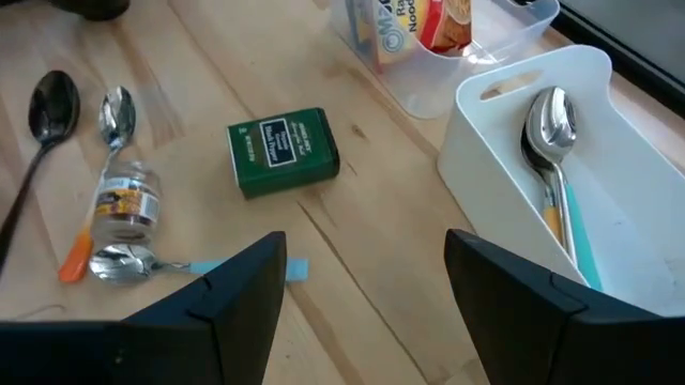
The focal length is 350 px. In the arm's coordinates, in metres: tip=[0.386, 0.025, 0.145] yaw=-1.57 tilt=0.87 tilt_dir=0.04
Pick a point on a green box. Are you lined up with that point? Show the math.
Green box: at (283, 152)
Where the gripper would land if lowered vertically: (365, 324)
Offset right in the image ≈ -0.062 m
Offset up in the image ≈ 0.122 m
Image right, in the arm's axes = (cos(yaw), sin(yaw)) = (cos(-1.57), sin(-1.57)) = (0.001, -1.000)
Image up, in the arm's axes = (-sin(yaw), cos(yaw)) = (1.000, 0.001)
Move = offset right × image right + offset up × image up = -0.062 × (0.001, -1.000) + 0.122 × (1.000, 0.001) = (0.122, 0.062) m
Goal = tip + move = (0.386, 0.025) + (0.122, 0.062) = (0.508, 0.087) m
Distance to move = √(0.122² + 0.062²) = 0.137 m
Lined up (within 0.02 m)? 0.137 ≥ 0.02, so no
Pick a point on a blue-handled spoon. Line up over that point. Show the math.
Blue-handled spoon: at (140, 263)
Where the gripper would land if lowered vertically: (365, 324)
Offset right in the image ≈ -0.159 m
Offset up in the image ≈ 0.037 m
Image right, in the arm's axes = (cos(yaw), sin(yaw)) = (cos(-1.57), sin(-1.57)) = (0.001, -1.000)
Image up, in the arm's axes = (-sin(yaw), cos(yaw)) = (1.000, 0.001)
Move = offset right × image right + offset up × image up = -0.159 × (0.001, -1.000) + 0.037 × (1.000, 0.001) = (0.037, 0.159) m
Goal = tip + move = (0.386, 0.025) + (0.037, 0.159) = (0.423, 0.184) m
Distance to move = √(0.037² + 0.159²) = 0.163 m
Lined up before moving (within 0.02 m)? 0.163 ≥ 0.02, so no
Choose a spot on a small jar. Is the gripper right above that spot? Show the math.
Small jar: at (126, 201)
Where the gripper would land if lowered vertically: (365, 324)
Offset right in the image ≈ -0.164 m
Offset up in the image ≈ 0.073 m
Image right, in the arm's axes = (cos(yaw), sin(yaw)) = (cos(-1.57), sin(-1.57)) = (0.001, -1.000)
Image up, in the arm's axes = (-sin(yaw), cos(yaw)) = (1.000, 0.001)
Move = offset right × image right + offset up × image up = -0.164 × (0.001, -1.000) + 0.073 × (1.000, 0.001) = (0.073, 0.164) m
Goal = tip + move = (0.386, 0.025) + (0.073, 0.164) = (0.459, 0.189) m
Distance to move = √(0.073² + 0.164²) = 0.180 m
Lined up (within 0.02 m)? 0.180 ≥ 0.02, so no
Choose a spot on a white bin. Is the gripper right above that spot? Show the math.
White bin: at (599, 246)
Where the gripper would land if lowered vertically: (365, 324)
Offset right in the image ≈ 0.185 m
Offset up in the image ≈ 0.059 m
Image right, in the arm's axes = (cos(yaw), sin(yaw)) = (cos(-1.57), sin(-1.57)) = (0.001, -1.000)
Image up, in the arm's axes = (-sin(yaw), cos(yaw)) = (1.000, 0.001)
Move = offset right × image right + offset up × image up = 0.185 × (0.001, -1.000) + 0.059 × (1.000, 0.001) = (0.059, -0.185) m
Goal = tip + move = (0.386, 0.025) + (0.059, -0.185) = (0.445, -0.160) m
Distance to move = √(0.059² + (-0.185)²) = 0.194 m
Lined up (within 0.02 m)? 0.194 ≥ 0.02, so no
